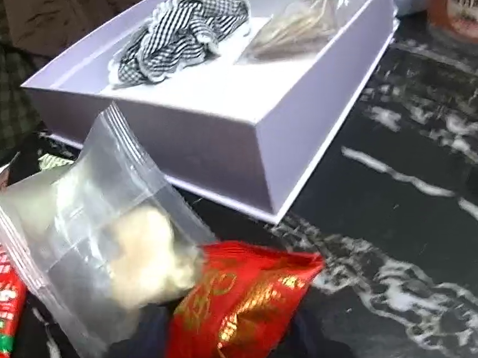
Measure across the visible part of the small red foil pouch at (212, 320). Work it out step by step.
Real size ≈ 3.6 cm
Opposite edges: (176, 307), (277, 345)
Size in pixels = √((277 − 176)² + (345 − 307)²) = 108 px
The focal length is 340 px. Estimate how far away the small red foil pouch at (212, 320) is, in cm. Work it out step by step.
Distance from the camera = focal length × real size ÷ size in pixels = 340 × 3.6 ÷ 108 = 11.3 cm
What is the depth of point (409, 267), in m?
0.13
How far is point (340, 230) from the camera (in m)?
0.15
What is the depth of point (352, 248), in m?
0.14
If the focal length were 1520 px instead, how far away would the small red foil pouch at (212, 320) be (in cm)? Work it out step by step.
Distance from the camera = focal length × real size ÷ size in pixels = 1520 × 3.6 ÷ 108 = 50.7 cm
